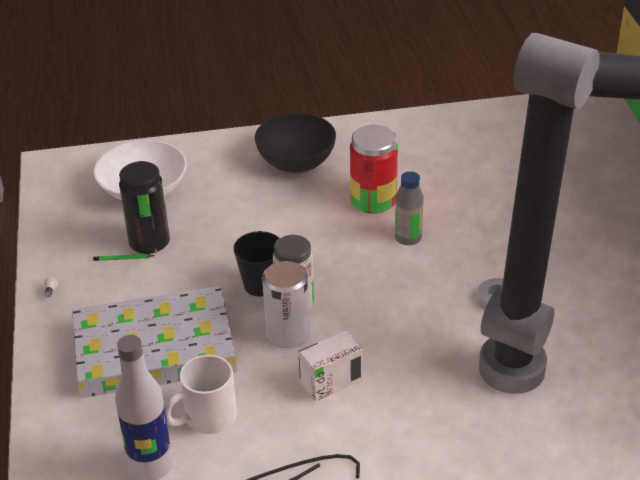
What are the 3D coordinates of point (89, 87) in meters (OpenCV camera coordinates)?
(-0.702, -0.465, 3.606)

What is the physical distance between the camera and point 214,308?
1783 mm

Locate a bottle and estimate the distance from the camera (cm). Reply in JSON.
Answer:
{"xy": [141, 414], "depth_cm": 149.6}

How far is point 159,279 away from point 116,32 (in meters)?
2.14

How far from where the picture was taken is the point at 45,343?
1.78 meters

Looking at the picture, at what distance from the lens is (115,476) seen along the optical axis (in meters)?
1.59

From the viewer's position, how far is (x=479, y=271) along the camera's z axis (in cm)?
188.7

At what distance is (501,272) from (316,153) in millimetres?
437

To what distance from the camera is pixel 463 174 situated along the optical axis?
2.08 meters

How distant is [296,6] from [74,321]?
2.39 metres

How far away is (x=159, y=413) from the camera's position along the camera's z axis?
1517 millimetres

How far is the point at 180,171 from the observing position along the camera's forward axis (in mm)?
2060

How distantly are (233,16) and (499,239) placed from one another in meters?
2.18

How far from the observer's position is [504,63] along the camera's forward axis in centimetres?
365.8

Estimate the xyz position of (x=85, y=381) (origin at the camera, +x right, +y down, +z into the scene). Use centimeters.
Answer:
(-33.3, 20.1, 167.8)

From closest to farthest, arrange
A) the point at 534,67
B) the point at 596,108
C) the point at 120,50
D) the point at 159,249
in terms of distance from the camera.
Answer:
1. the point at 534,67
2. the point at 159,249
3. the point at 596,108
4. the point at 120,50

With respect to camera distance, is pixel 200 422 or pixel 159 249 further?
pixel 159 249

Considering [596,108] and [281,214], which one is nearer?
[281,214]
